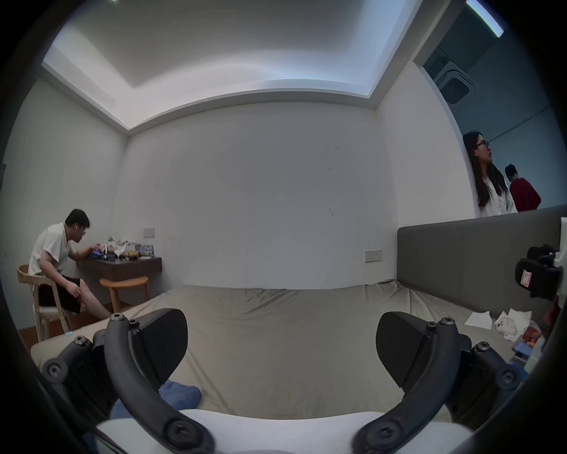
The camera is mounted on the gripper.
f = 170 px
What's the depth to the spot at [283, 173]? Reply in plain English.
The range from the camera to the spot at [283, 173] is 4.6 feet.
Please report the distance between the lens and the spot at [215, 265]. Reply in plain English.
The depth of the spot at [215, 265] is 4.5 feet.
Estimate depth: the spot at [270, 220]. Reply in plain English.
Along the camera's viewing axis, the spot at [270, 220] is 4.5 feet out.
